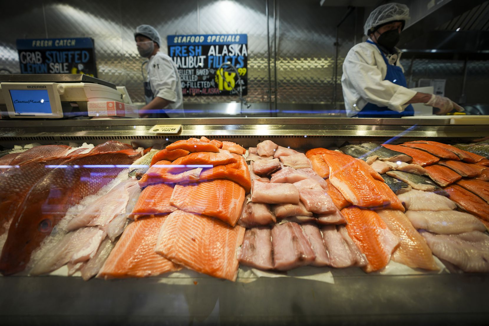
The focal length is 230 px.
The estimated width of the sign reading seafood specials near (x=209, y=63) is 0.83 metres.
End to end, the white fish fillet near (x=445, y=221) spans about 0.23 metres.
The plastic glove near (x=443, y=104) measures 0.10 metres across.
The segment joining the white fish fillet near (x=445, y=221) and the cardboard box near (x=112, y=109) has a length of 1.31 metres.
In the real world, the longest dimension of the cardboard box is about 0.23 metres.
